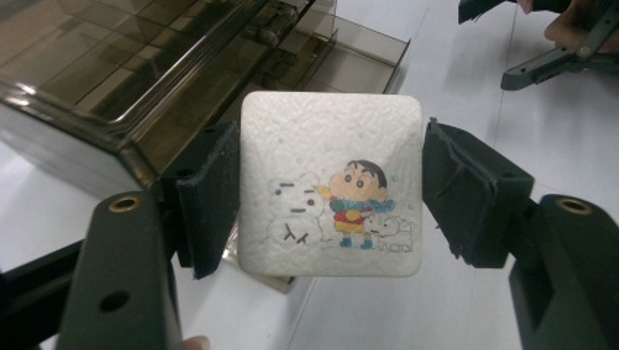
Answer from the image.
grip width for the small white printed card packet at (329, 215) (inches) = 2.0
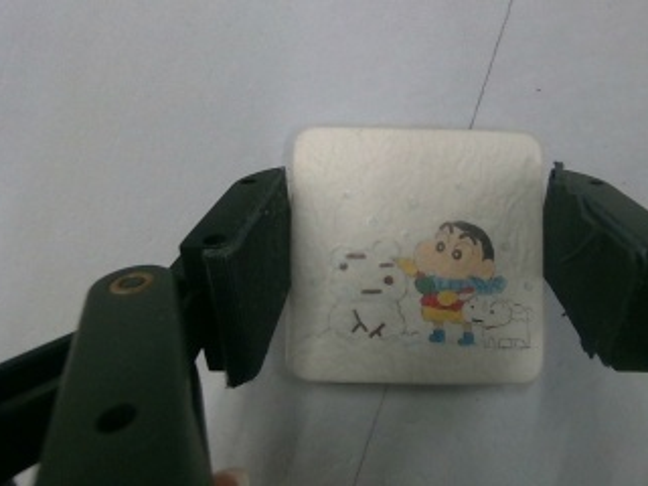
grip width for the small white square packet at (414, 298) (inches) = 2.0
